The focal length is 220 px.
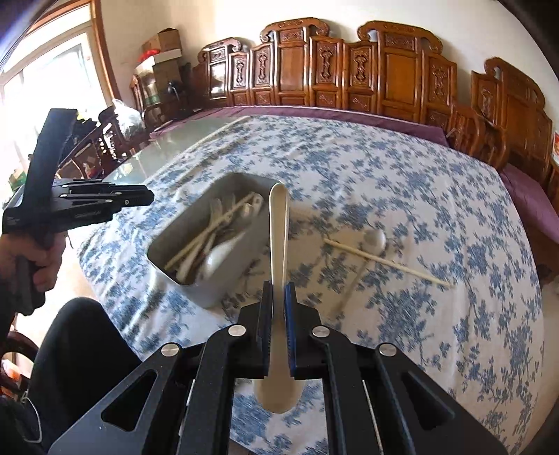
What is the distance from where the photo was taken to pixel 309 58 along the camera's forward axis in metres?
1.034

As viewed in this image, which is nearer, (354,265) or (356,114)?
(354,265)

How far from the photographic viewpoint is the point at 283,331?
109 mm

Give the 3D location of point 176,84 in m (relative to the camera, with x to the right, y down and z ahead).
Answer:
(-0.897, -1.335, 1.395)

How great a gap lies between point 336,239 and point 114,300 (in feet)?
1.205

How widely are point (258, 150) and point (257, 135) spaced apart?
124 millimetres

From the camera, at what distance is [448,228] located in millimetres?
282

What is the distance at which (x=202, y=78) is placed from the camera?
149.4cm

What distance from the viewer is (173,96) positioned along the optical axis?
1485 mm

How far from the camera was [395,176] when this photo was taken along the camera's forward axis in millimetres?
393

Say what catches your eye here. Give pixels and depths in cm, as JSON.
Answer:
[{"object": "white spoon", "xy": [280, 224], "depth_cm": 15.2}]

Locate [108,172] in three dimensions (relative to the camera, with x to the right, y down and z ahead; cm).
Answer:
(-105.1, -39.7, 97.9)

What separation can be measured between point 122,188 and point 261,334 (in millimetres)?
227

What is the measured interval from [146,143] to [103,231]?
5.080 feet

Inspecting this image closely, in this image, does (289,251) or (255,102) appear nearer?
(289,251)

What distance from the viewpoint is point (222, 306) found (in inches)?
9.84

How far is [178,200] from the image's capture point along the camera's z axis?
0.423 m

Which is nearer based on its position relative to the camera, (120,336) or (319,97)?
(120,336)
